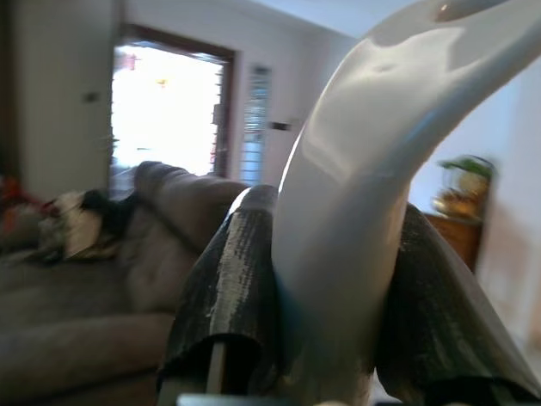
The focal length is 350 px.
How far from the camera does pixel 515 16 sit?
0.06 metres

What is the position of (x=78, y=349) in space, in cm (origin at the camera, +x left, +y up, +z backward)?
(44.7, -34.2, -82.0)

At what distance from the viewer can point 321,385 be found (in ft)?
0.21

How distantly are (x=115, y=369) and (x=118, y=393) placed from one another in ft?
0.21

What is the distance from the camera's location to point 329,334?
0.06m

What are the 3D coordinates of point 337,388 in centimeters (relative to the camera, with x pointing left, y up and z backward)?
(-1.2, -3.4, -6.5)

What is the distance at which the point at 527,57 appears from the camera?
60 millimetres

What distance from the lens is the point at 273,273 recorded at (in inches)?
2.45

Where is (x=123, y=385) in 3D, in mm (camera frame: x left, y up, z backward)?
(351, -436, -841)

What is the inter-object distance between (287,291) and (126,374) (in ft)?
3.09

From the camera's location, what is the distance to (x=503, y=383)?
6.6 centimetres

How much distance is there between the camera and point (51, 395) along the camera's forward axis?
2.554 feet

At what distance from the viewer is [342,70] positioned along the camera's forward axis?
0.07 metres

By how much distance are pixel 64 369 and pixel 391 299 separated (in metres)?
0.94

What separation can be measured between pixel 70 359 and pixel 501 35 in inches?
38.20

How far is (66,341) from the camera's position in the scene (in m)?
0.84
